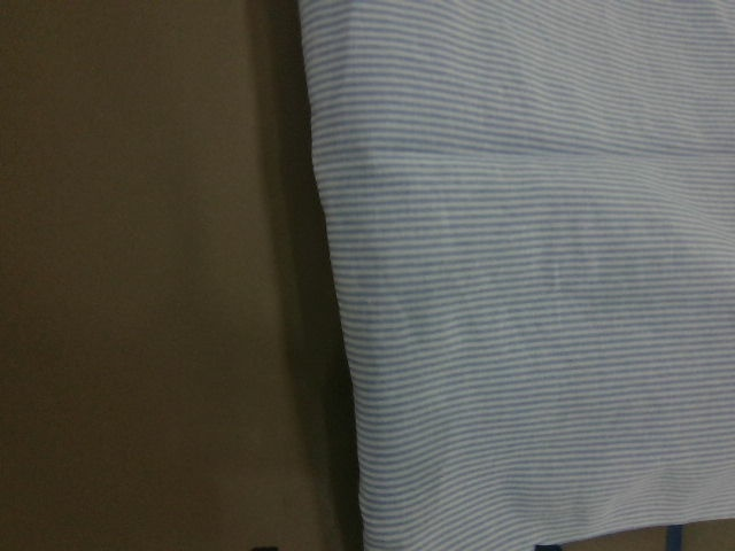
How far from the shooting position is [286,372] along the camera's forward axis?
0.548 ft

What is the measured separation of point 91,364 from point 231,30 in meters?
0.106

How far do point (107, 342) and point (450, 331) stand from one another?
100 mm

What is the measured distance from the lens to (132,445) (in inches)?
5.88

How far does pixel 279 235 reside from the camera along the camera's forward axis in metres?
0.167

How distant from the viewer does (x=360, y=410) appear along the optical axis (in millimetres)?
167

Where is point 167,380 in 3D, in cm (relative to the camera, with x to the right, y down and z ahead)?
(-5.8, 2.9, 15.3)

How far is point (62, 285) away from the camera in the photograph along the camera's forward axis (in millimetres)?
143

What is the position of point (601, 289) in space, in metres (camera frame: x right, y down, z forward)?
(0.080, 0.004, 0.184)

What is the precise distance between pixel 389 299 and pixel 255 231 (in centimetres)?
4.6

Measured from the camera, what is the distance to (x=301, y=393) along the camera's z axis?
0.554 ft

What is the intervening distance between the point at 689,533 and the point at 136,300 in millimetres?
239

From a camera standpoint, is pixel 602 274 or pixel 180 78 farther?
pixel 602 274

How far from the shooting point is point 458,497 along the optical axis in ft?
0.574

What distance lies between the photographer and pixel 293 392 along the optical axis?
16.8 cm

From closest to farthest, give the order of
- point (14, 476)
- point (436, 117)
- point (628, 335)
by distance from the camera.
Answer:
1. point (14, 476)
2. point (436, 117)
3. point (628, 335)

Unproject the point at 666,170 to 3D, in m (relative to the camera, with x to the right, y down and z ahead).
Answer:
(0.116, -0.042, 0.207)

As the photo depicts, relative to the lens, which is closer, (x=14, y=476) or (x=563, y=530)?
(x=14, y=476)

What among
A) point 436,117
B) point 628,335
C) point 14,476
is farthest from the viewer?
point 628,335

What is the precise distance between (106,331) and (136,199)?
3.8 centimetres

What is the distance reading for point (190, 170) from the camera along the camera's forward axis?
6.16 inches

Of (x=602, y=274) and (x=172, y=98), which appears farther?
(x=602, y=274)

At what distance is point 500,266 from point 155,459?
11.9 cm
